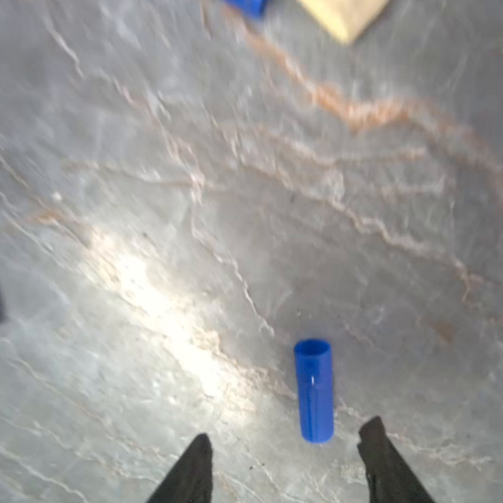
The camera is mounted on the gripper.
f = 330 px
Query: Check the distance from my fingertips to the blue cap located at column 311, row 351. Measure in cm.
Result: 4 cm
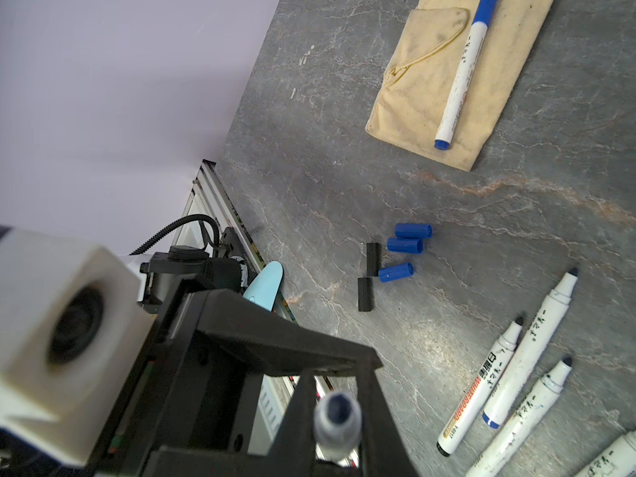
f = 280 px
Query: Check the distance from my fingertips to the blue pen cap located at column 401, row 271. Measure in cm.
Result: 19 cm
